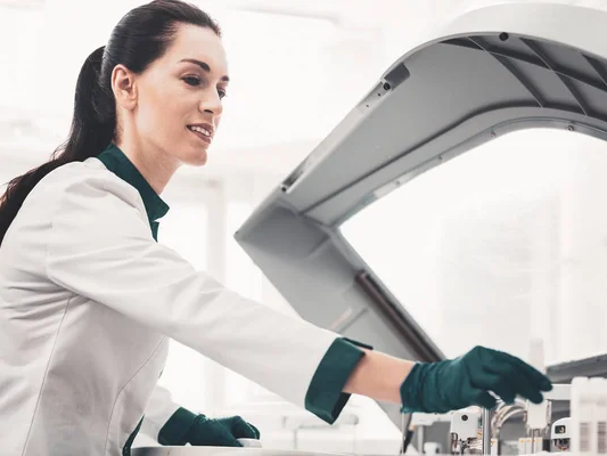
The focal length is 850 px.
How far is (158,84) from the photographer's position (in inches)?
55.0

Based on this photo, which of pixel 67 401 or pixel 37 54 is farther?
pixel 37 54

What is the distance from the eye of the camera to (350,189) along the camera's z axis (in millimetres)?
2007

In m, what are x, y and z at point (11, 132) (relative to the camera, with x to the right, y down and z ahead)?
(-2.00, -0.65, 5.85)

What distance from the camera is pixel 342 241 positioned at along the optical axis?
7.35ft

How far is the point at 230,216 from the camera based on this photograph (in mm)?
6432

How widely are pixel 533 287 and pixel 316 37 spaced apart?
8.41 ft

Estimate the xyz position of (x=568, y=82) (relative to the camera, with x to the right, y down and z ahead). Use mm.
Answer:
(424, -232, 1369)

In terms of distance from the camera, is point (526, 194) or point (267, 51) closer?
point (526, 194)

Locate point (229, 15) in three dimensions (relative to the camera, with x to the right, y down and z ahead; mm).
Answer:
(-446, -1281, 5144)

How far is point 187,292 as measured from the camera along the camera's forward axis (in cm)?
105

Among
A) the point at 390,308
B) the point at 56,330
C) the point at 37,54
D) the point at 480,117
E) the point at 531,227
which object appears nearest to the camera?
the point at 56,330

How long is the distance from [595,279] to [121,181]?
6.66 ft

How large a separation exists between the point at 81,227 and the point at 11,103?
4783 millimetres

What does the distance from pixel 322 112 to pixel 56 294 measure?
15.2 ft

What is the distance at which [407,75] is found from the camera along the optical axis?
148cm

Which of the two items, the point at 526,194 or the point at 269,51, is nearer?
the point at 526,194

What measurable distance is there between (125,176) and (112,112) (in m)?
0.16

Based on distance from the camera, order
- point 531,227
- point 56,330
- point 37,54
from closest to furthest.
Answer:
1. point 56,330
2. point 531,227
3. point 37,54

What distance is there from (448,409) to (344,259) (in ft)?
4.44

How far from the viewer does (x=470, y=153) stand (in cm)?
185

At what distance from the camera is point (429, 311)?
8.36 ft

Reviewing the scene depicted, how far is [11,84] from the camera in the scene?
5.49 m
